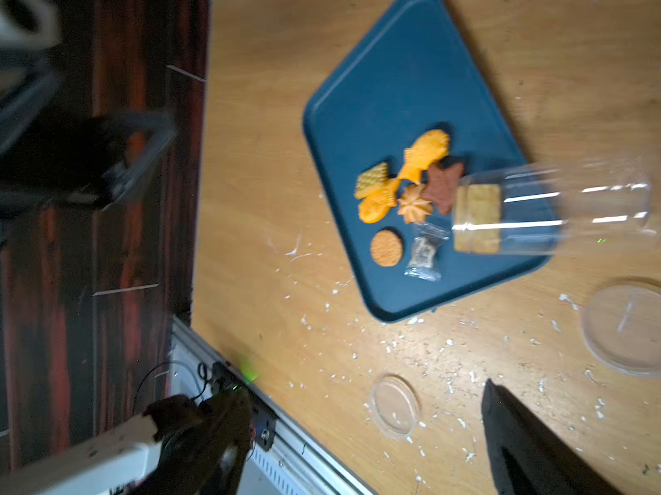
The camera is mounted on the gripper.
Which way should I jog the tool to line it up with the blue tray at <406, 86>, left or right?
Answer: Hmm, right.
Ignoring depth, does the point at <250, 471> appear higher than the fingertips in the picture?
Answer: No.
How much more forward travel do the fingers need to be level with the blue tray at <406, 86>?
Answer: I'd say 29.4 cm.
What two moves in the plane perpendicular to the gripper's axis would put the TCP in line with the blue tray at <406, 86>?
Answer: Go 4.6 cm right and 9.8 cm up.
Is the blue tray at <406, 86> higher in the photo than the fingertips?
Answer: Yes.
